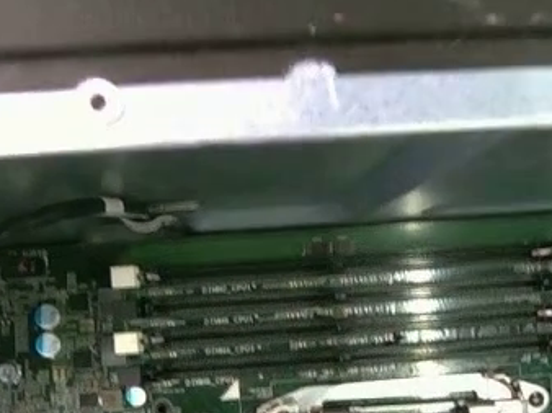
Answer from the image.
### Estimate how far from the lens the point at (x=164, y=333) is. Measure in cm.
I'd say 21cm.

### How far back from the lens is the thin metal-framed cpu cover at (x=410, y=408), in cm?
Its depth is about 21cm.

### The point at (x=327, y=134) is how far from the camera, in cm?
7cm.

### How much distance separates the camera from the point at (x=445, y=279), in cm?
About 23cm.

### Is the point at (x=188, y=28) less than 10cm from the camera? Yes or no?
Yes

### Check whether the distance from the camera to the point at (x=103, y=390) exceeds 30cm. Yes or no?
No

